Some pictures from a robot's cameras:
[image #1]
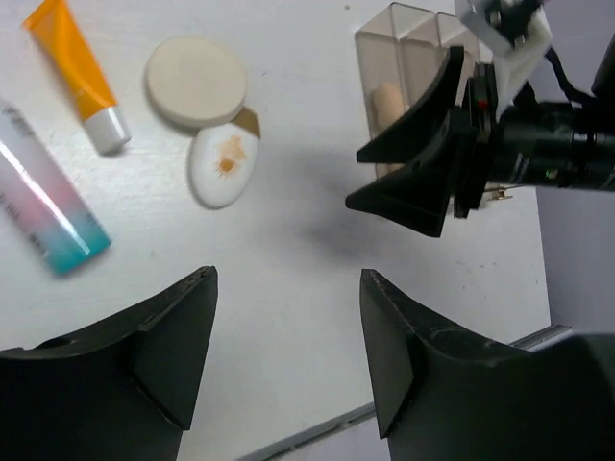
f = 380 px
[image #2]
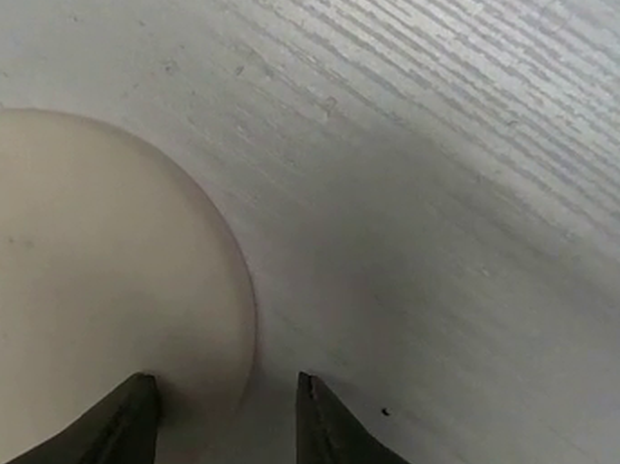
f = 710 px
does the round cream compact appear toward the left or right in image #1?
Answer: left
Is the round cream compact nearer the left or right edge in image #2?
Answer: left
